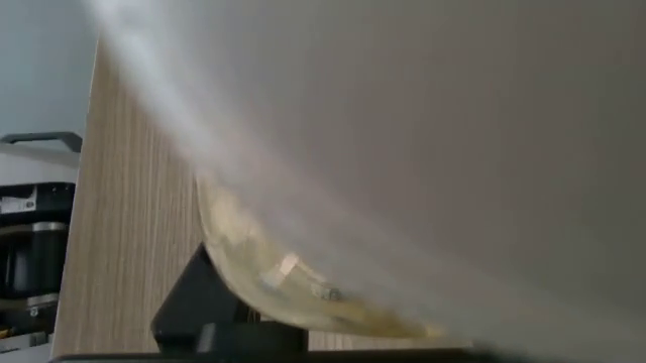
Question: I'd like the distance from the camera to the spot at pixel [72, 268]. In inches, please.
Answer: Approximately 9.5 in.

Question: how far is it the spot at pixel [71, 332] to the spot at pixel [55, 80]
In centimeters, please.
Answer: About 112.2 cm apart.

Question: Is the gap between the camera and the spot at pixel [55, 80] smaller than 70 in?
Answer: yes

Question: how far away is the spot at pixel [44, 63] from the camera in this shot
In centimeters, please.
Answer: Roughly 104.0 cm from the viewpoint.

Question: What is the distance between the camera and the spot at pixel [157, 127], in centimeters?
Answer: 29.7 cm, roughly.

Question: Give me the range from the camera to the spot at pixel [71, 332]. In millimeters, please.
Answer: The depth is 229 mm.

